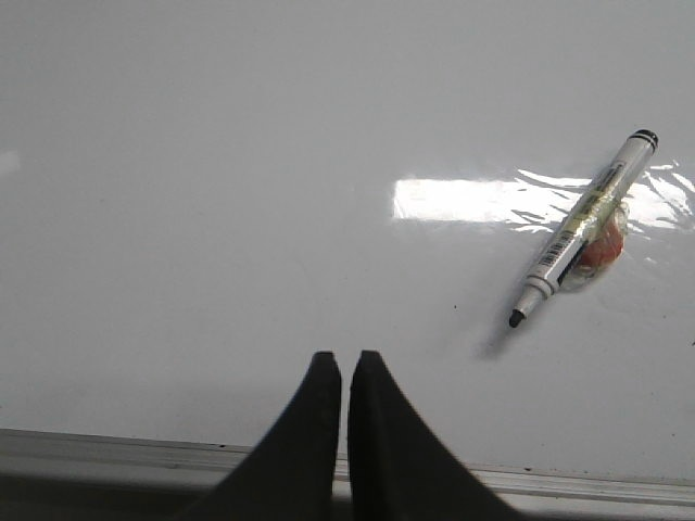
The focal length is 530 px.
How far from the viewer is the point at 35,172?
29.7 cm

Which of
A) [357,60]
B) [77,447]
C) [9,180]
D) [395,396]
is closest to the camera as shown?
[395,396]

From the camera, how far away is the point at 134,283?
27.3cm

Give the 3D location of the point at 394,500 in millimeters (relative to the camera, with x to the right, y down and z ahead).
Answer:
(6, 31, 64)

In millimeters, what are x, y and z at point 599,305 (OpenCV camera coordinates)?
(128, 34, 274)

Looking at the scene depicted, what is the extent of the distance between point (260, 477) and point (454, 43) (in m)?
0.322

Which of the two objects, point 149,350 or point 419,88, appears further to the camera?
point 419,88

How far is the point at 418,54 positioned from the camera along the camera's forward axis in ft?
1.108

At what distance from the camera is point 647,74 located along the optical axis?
33.2cm

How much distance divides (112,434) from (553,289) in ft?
0.700

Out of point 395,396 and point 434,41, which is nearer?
point 395,396

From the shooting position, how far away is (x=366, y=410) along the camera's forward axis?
88 mm

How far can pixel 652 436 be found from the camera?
0.249 m

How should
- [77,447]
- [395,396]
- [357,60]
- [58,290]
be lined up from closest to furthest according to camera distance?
[395,396]
[77,447]
[58,290]
[357,60]

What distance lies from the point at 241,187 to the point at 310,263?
6.0 centimetres

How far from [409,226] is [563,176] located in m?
0.094

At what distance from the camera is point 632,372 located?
261 mm

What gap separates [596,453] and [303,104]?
23.9cm

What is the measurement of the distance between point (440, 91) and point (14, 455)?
28.8 cm

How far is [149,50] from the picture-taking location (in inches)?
13.19

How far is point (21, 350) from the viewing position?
0.848 ft

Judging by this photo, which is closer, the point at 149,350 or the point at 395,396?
the point at 395,396

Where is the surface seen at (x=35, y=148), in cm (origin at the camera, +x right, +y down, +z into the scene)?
(-17.6, -5.1, 30.4)
